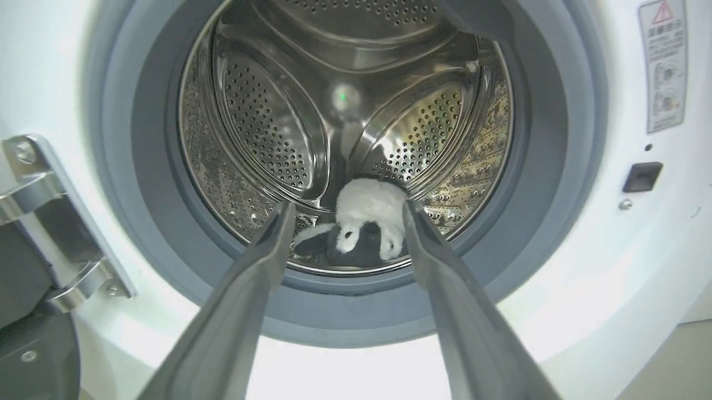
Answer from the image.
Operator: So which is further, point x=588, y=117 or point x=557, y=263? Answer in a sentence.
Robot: It would be point x=557, y=263.
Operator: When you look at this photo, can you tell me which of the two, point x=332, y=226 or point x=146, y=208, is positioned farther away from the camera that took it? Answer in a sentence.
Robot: Point x=332, y=226 is deeper.
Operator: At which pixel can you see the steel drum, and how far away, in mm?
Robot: x=266, y=123, 545 millimeters
